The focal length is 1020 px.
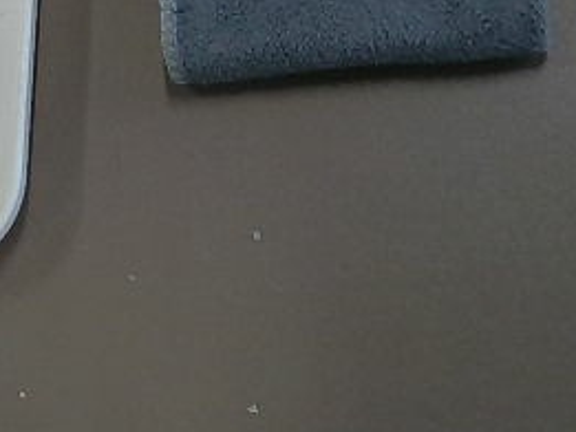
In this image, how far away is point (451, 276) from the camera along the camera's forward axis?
32.0 cm

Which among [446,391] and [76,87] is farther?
[76,87]

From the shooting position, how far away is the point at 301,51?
0.329 meters

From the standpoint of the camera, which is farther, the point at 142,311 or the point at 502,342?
the point at 142,311

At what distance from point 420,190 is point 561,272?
4.8 cm

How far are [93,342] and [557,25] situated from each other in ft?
0.589

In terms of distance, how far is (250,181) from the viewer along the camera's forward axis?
1.107ft

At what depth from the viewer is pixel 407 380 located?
0.317 metres

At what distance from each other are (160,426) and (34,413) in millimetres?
45

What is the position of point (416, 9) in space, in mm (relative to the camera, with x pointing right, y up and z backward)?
(40, 65, -326)

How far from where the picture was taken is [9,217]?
34.3 centimetres

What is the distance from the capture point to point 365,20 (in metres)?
0.327

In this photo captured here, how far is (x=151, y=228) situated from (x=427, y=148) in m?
0.094

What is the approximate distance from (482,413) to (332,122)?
0.101m

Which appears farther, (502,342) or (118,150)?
(118,150)

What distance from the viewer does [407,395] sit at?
1.038ft

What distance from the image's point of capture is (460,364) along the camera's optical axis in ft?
1.033

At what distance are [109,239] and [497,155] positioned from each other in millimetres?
129

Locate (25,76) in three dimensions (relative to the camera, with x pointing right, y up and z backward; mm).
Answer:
(-92, 49, -350)

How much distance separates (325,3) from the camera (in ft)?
1.086

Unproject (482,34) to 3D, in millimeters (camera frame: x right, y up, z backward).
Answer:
(59, 56, -321)
